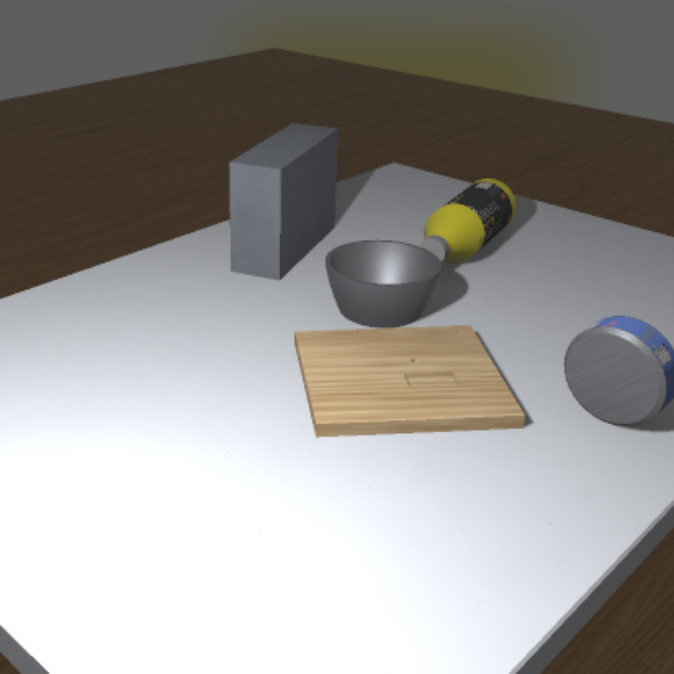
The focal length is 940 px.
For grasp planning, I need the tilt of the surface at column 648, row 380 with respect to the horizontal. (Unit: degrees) Roughly 89°
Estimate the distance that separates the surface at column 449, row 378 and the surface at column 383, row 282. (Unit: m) Roughly 0.198m
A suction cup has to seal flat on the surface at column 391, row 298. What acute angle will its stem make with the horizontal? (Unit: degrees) Roughly 14°
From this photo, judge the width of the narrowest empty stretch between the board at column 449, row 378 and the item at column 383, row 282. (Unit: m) Roughly 0.018m
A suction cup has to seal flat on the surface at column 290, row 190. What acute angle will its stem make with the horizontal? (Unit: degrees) Roughly 0°
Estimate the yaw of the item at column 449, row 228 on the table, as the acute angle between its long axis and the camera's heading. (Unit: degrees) Roughly 27°
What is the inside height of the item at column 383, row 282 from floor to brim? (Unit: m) Roughly 0.049m
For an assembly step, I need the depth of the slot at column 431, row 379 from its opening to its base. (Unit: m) Roughly 0.004m
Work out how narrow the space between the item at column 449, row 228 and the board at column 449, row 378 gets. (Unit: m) Roughly 0.127m
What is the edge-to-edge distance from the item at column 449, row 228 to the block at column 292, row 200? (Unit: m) Roughly 0.123m
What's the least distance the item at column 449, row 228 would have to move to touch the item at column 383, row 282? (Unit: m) Roughly 0.038m
